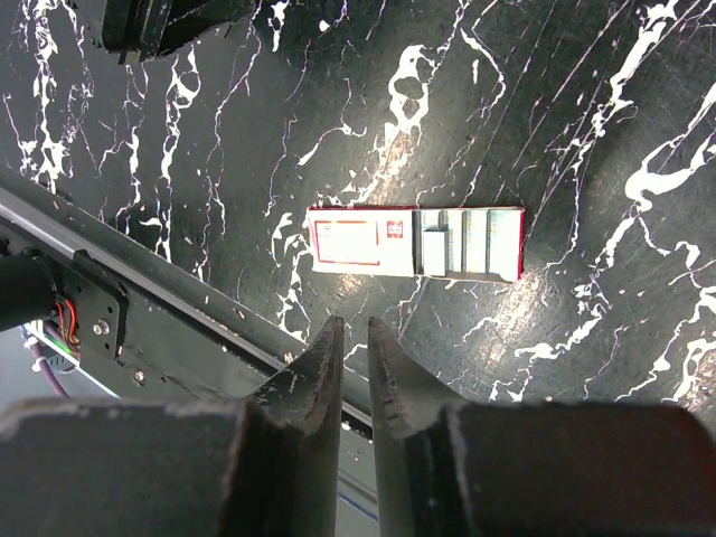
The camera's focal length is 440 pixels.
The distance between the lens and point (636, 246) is 21.3 centimeters.
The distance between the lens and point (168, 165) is 32.1 centimeters.
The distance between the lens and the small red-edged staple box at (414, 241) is 24.8 centimeters.
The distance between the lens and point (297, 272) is 29.9 centimeters.
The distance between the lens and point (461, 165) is 23.6 centimeters.
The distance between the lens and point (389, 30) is 23.2 centimeters.
